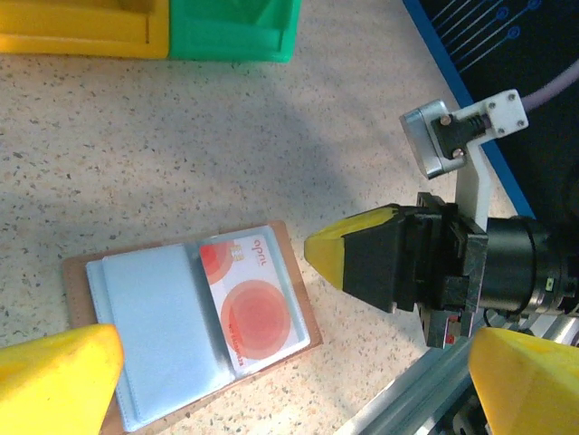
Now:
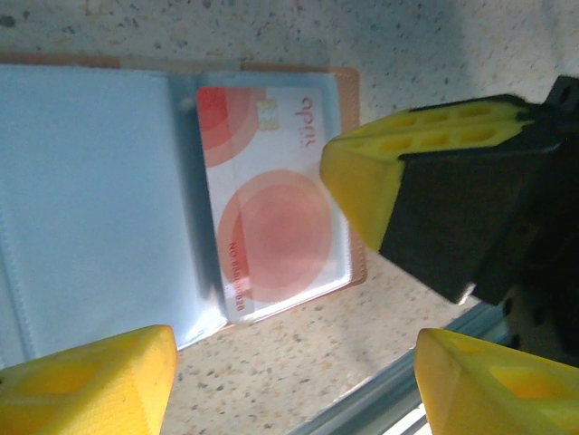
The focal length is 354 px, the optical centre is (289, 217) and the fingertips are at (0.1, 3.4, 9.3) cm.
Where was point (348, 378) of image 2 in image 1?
[332, 421]
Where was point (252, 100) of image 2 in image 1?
[227, 247]
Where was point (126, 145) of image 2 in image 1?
[168, 280]
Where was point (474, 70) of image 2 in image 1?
[361, 202]
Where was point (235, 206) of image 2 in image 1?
[227, 303]
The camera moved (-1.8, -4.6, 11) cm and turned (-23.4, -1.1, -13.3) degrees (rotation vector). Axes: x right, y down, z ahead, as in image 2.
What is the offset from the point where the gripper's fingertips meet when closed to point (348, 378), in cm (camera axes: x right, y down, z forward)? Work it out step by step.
Same point in image 1: (332, 421)
Lens distortion: small
Corrected for the turn = (332, 421) rotated by (23.4, 1.1, 13.3) degrees = (306, 263)
Shift in y = 263 - 378 = -115 px
Pixels from centre = 263 - 217 = 46 px
Depth = (focal length · move down - pixels from centre · move ahead) / shift = (354 · (-4.6) - 46 · 11) / (-115) = (-1628.4 - 506) / (-115) = -2134.4 / (-115) = 18.6 cm
Right of the camera = (x - centre x) · depth / focal length = (348 - 289) · 18.6 / 354 = 3.1 cm
Down from the camera = (y - centre y) · depth / focal length = (378 - 217) · 18.6 / 354 = 8.5 cm
From the fingertips = (right, down, depth) - fingertips = (3.1, 8.5, 18.6) - (0.1, 3.4, 9.3) = (3.0, 5.1, 9.3) cm
Between the fingers? no
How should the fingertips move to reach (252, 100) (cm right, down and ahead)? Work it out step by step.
Same point in image 1: (227, 247)
Lens distortion: small, but the point shifts too little to triangulate reliably
Estimated depth ≈ 13.0 cm
Right of the camera = (x - centre x) · depth / focal length = (252 - 289) · 13.0 / 354 = -1.4 cm
Down from the camera = (y - centre y) · depth / focal length = (100 - 217) · 13.0 / 354 = -4.3 cm
From the fingertips = (right, down, depth) - fingertips = (-1.4, -4.3, 13.0) - (0.1, 3.4, 9.3) = (-1.5, -7.7, 3.7) cm
Between the fingers? no
